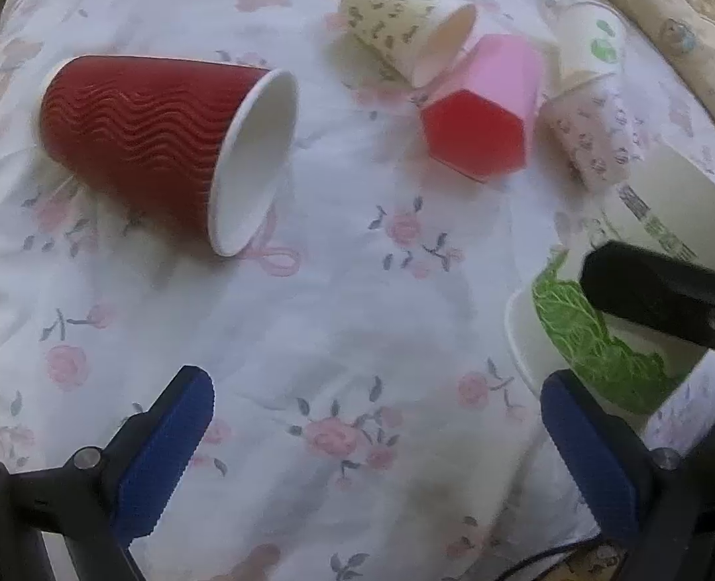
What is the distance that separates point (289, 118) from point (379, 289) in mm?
101

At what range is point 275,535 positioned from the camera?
6.48 inches

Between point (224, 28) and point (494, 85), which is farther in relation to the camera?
point (224, 28)

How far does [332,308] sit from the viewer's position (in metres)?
0.207

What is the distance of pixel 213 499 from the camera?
0.535 feet

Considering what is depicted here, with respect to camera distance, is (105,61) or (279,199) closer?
(105,61)

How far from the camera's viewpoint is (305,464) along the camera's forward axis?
17.9 cm

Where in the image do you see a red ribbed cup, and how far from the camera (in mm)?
(162, 143), 135 mm

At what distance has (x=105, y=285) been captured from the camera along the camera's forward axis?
0.175 metres

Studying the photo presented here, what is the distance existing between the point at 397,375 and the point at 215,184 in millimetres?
128

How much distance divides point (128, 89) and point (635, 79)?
429 millimetres

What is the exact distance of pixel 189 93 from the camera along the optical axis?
0.134 meters

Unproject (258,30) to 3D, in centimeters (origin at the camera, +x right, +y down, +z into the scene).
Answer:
(-7.0, -17.5, 23.3)

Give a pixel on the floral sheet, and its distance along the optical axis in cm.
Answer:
[348,309], 20.9 cm

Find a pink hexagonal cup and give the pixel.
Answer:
(487, 110)

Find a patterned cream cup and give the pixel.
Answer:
(406,21)

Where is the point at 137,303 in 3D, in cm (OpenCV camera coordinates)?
(-10.7, 0.8, 17.9)

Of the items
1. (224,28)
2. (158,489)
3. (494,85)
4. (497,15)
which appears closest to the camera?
(158,489)

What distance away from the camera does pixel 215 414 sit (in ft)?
0.582

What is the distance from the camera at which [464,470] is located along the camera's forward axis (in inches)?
7.66

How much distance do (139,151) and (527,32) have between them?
0.340 meters
